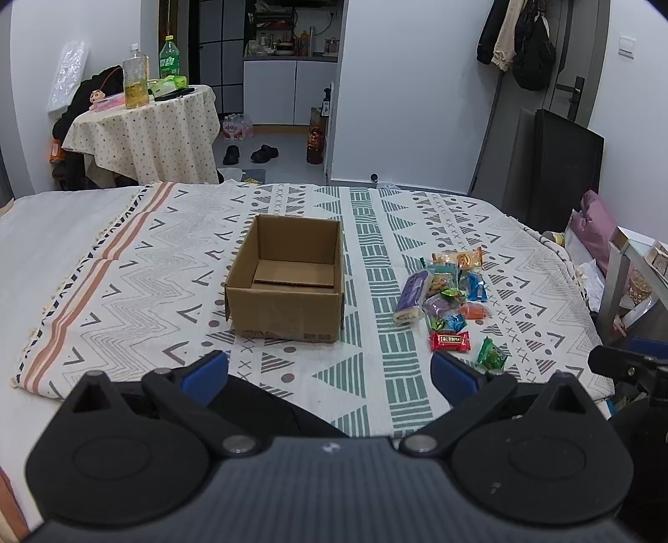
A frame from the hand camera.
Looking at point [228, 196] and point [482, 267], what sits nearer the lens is point [482, 267].
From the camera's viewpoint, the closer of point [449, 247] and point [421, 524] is point [421, 524].
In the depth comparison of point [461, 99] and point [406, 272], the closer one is point [406, 272].
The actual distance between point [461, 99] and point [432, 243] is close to 133 cm.
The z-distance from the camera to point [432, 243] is 69 cm.
